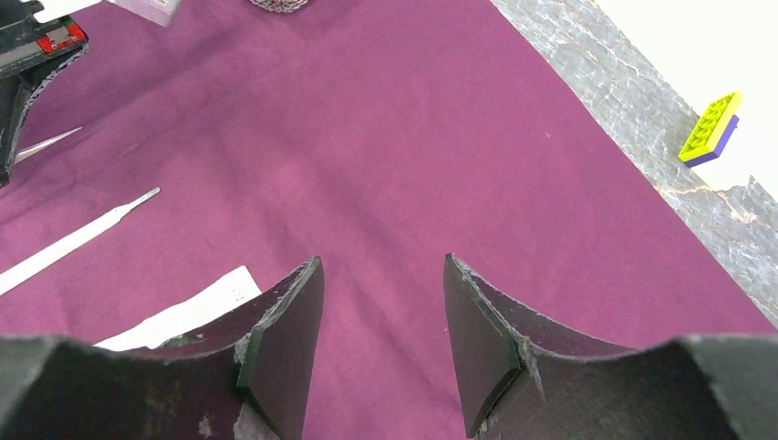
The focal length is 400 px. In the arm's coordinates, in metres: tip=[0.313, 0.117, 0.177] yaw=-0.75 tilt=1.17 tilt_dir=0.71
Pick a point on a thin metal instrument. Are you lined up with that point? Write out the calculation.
Thin metal instrument: pixel (44, 258)
Where the gripper would land if it went straight down: (329, 299)
Error right in the image: about -0.192 m
Error up in the image: about 0.023 m
Image right, in the arm's axes = (cos(yaw), sin(yaw)) = (cos(-0.75), sin(-0.75)) = (0.732, -0.682)
Image up, in the arm's axes = (-sin(yaw), cos(yaw)) = (0.682, 0.732)
Move = error right * image right + error up * image up = -0.192 * (0.732, -0.682) + 0.023 * (0.682, 0.732) = (-0.125, 0.148) m
New position = tip + move = (0.313, 0.117) + (-0.125, 0.148) = (0.188, 0.265) m
Distance to move = sqrt((-0.125)^2 + 0.148^2) = 0.194 m
Lined up (within 0.02 m)? 0.194 >= 0.02, so no
